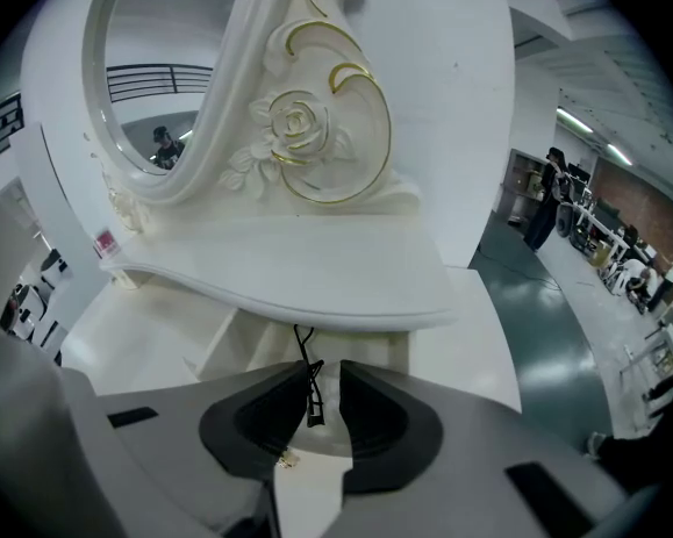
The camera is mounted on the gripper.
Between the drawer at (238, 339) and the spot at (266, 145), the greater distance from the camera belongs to the spot at (266, 145).
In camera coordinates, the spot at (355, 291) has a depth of 4.5 inches.
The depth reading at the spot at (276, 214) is 8.2 inches.
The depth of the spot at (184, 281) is 5.6 inches.
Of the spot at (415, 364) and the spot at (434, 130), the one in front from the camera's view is the spot at (415, 364).
